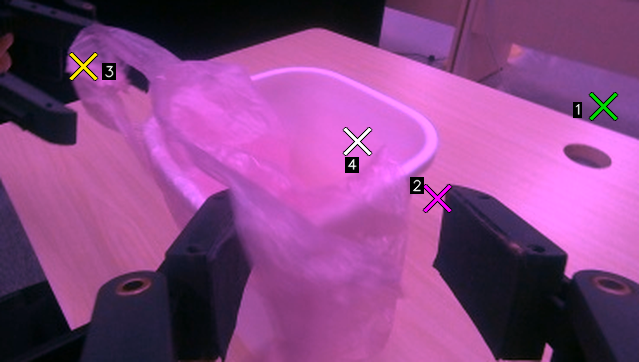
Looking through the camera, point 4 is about 24.0 cm away.
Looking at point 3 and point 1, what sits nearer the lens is point 3.
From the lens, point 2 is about 38.7 cm away.
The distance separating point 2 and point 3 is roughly 32.1 cm.
